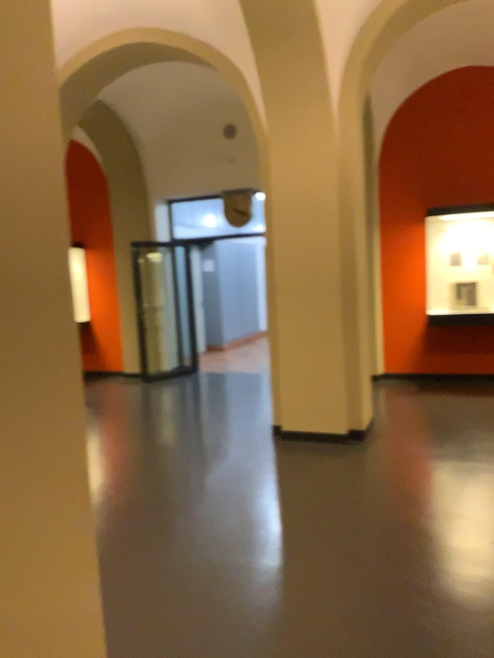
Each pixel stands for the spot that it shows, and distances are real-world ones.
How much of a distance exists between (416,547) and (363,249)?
242 centimetres

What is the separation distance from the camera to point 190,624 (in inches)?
92.7

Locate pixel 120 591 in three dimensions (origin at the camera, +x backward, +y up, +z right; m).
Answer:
(-2.65, -1.28, -0.59)

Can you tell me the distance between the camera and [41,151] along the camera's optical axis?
100 cm

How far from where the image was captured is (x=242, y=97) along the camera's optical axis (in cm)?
452

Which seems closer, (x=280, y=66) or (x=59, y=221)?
(x=59, y=221)

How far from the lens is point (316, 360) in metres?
4.72

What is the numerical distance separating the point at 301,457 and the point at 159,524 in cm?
141

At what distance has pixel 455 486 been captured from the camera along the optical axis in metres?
3.64

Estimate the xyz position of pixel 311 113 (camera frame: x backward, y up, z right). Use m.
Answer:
(-4.37, 1.64, 0.51)

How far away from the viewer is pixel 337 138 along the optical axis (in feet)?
14.8

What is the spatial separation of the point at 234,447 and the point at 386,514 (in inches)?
65.5

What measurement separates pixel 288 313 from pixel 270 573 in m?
2.36

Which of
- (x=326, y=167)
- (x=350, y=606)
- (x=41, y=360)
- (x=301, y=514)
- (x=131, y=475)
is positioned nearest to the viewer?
(x=41, y=360)

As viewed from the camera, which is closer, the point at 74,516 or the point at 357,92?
the point at 74,516

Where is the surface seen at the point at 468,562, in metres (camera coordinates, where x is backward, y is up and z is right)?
(-2.72, -1.18, 1.09)

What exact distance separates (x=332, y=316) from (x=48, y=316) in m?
3.82

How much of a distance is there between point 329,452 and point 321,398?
493 mm

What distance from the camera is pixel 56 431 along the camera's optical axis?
1027mm

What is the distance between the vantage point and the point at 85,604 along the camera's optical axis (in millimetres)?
1065

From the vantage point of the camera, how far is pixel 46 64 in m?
1.00

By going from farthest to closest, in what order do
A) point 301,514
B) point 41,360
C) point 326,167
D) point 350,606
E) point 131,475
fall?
point 326,167 > point 131,475 > point 301,514 > point 350,606 > point 41,360
